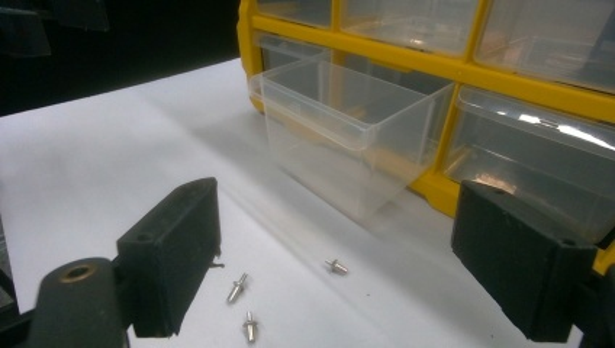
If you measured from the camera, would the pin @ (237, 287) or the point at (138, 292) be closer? The point at (138, 292).
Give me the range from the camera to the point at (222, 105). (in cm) 44.7 cm.
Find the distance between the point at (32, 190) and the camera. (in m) 0.299 m.
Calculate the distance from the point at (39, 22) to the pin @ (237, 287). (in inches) 7.8 in.
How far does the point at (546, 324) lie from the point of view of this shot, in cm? 6.8 cm.
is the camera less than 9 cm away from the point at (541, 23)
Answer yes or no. No.
